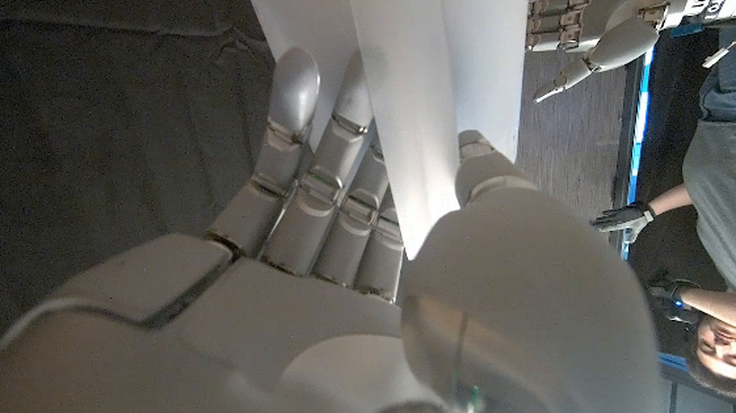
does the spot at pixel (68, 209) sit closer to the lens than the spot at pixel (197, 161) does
yes
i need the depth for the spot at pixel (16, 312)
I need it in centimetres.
41.2
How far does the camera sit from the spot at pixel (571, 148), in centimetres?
166.9
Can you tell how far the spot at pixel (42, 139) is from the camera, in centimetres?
40.9
